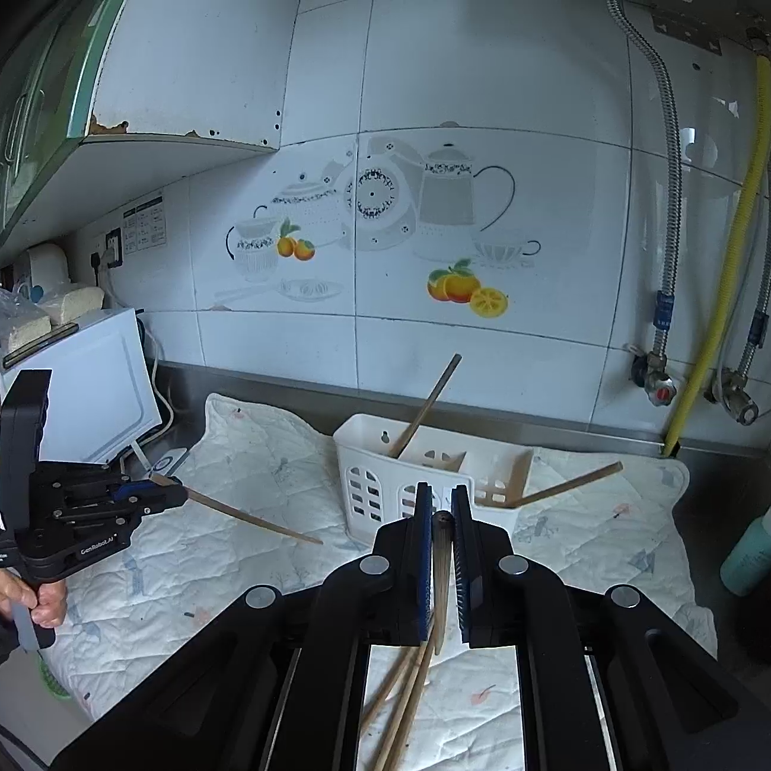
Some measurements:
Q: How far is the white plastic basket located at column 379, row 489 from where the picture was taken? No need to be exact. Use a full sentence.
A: The white plastic basket located at column 379, row 489 sits 36cm from the camera.
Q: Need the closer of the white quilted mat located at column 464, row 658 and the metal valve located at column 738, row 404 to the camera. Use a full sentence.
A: Between the white quilted mat located at column 464, row 658 and the metal valve located at column 738, row 404, the lens is nearest to the white quilted mat.
